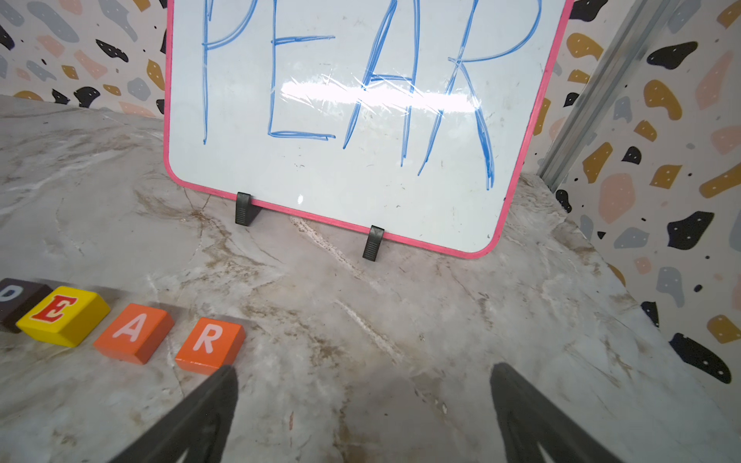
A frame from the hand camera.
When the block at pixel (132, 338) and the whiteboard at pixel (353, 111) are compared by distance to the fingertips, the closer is the block.
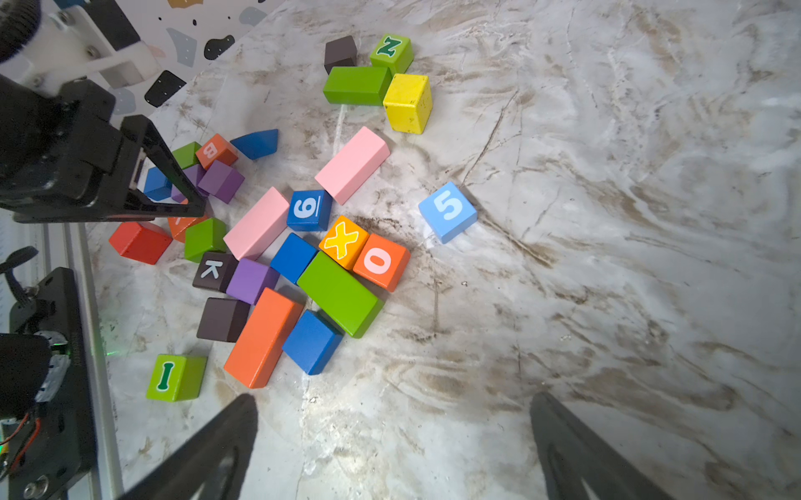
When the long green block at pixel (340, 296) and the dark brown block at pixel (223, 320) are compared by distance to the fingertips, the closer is the long green block.
